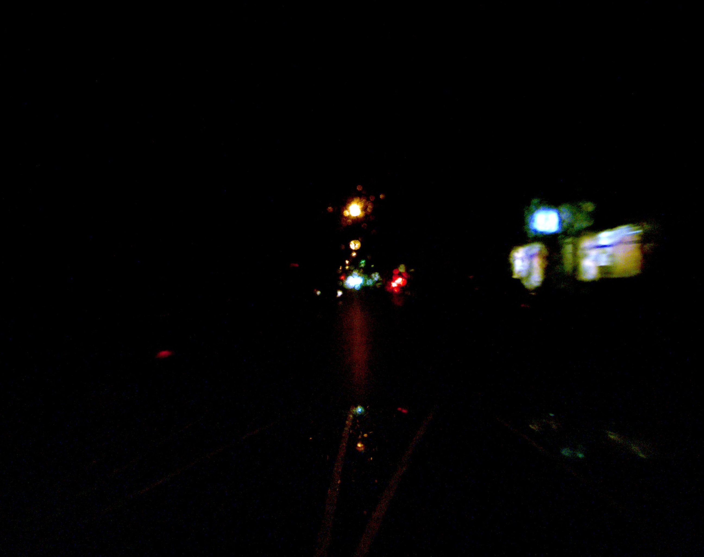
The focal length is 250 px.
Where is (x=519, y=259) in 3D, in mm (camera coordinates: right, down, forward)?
(8232, -1077, 12249)

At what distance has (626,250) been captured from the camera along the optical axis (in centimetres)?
789

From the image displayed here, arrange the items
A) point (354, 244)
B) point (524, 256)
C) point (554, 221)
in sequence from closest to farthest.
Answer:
point (554, 221) → point (524, 256) → point (354, 244)

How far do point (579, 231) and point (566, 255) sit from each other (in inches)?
77.3

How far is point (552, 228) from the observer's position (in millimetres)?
9718

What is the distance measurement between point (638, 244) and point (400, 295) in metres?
16.9

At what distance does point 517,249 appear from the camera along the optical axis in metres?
12.0

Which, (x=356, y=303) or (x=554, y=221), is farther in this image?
(x=356, y=303)

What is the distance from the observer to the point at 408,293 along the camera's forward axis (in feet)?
65.5

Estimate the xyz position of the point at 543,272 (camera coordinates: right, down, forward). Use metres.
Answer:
(8.14, -0.37, 10.57)

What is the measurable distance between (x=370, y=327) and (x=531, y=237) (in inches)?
345

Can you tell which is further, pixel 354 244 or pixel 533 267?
pixel 354 244

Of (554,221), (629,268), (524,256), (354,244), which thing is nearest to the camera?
(629,268)

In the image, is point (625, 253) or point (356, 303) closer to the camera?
point (625, 253)

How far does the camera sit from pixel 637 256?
7323 millimetres

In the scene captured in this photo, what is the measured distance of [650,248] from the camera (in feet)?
21.7

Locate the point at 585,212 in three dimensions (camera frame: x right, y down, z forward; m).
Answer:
(8.10, -2.40, 8.63)

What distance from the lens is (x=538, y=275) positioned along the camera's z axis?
11.9 meters

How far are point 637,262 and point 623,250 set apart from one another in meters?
0.54

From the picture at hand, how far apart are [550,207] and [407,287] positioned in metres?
11.3

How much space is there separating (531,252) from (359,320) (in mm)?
8554

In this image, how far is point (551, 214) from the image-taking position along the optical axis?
969 cm

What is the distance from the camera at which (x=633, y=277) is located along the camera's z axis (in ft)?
24.9
